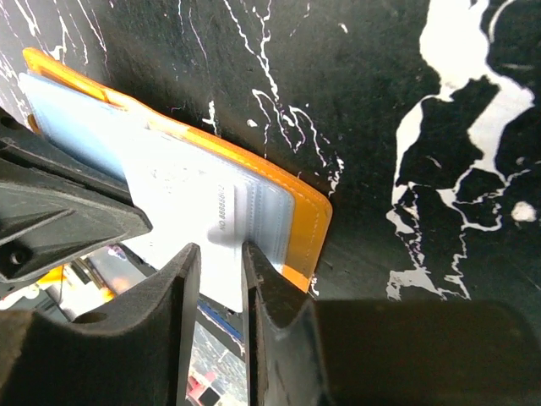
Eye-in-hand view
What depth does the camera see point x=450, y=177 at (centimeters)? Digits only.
8.2
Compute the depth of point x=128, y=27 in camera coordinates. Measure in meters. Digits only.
0.126
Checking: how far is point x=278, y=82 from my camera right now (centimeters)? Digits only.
9.7
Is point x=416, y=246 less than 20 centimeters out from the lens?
yes
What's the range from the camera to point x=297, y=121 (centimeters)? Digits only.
10.1
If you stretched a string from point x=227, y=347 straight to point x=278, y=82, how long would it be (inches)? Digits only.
11.2
